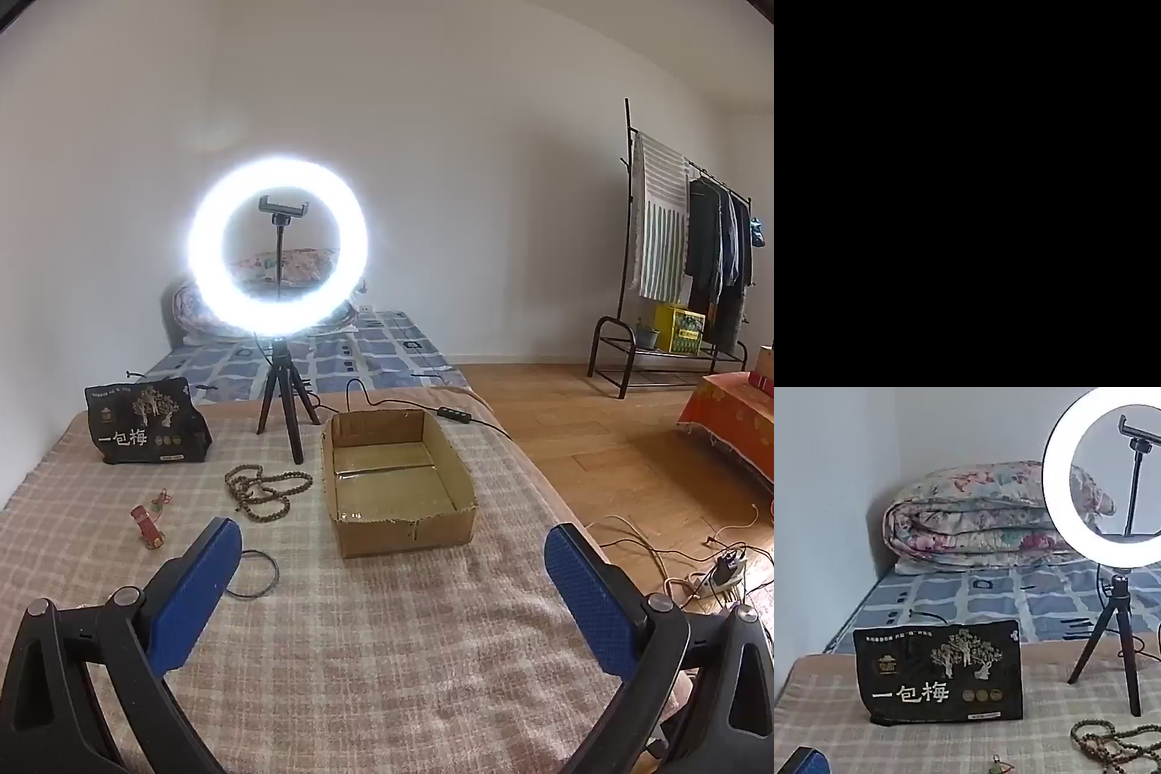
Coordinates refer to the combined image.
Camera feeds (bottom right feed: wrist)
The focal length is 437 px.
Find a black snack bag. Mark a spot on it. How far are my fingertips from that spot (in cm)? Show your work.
Where the fingertips would meet: pixel (1003, 743), depth ≈ 13.1 cm
Black snack bag: pixel (942, 674), depth ≈ 61.3 cm
Ahead = object depth - fingertip depth = 61.3 - 13.1 = 48.2 cm
Right of the fingertips ≈ -8.8 cm
Down from the fingertips ≈ 2.9 cm
Distance = sqrt(ahead^2 + right^2 + down^2) = sqrt(48.2^2 + (-8.8)^2 + 2.9^2) = 49.1 cm
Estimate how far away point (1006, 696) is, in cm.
61.5
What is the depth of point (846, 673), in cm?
76.9
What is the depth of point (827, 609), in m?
0.972
